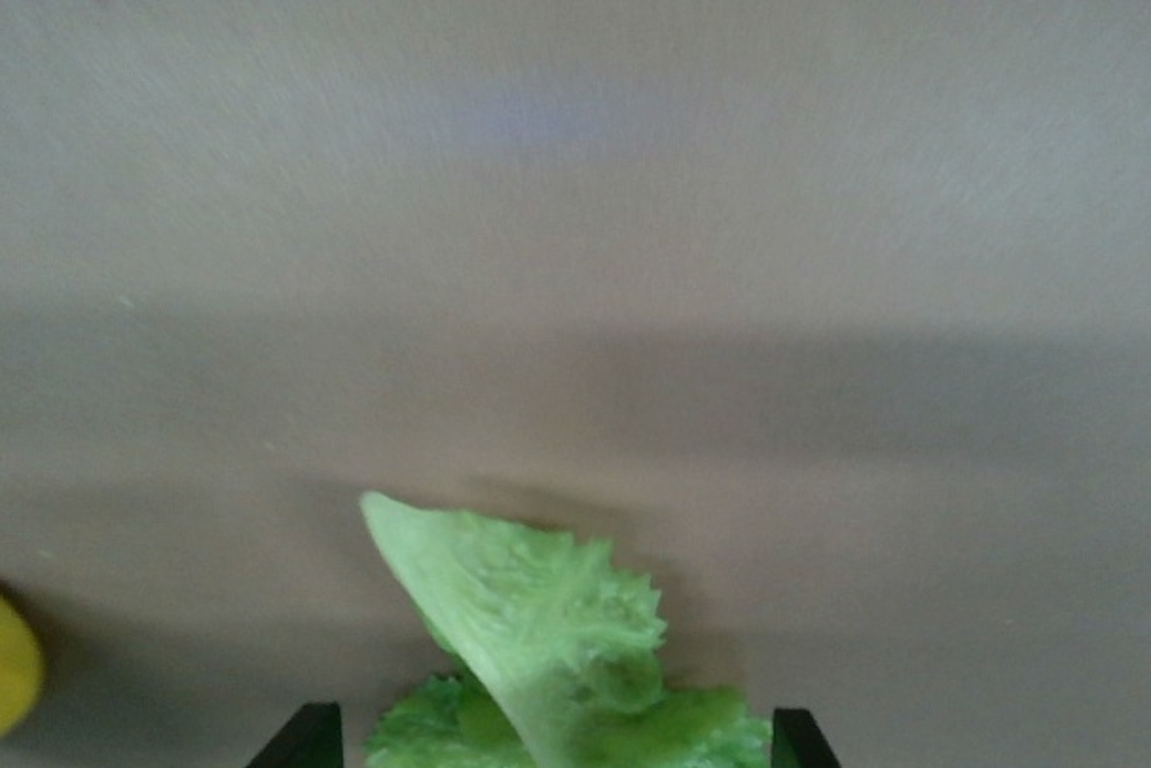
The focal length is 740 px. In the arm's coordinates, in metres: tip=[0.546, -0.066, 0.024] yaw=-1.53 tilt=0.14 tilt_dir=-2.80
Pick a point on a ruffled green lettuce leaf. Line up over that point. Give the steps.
Ruffled green lettuce leaf: at (550, 761)
Where the gripper would land: (563, 725)
Error right in the picture ≈ -0.003 m
Error up in the picture ≈ -0.008 m
Picture right, in the arm's axes = (cos(yaw), sin(yaw)) = (cos(-1.53), sin(-1.53)) = (0.041, -0.999)
Picture up, in the arm's axes = (-sin(yaw), cos(yaw)) = (0.999, 0.041)
Move = error right × picture right + error up × picture up = -0.003 × (0.041, -0.999) + (-0.008) × (0.999, 0.041) = (-0.008, 0.003) m
New position = tip + move = (0.546, -0.066) + (-0.008, 0.003) = (0.538, -0.063) m
Length of the move = √((-0.008)² + 0.003²) = 0.009 m
Lined up already (within 0.02 m)? 0.009 < 0.02, so yes
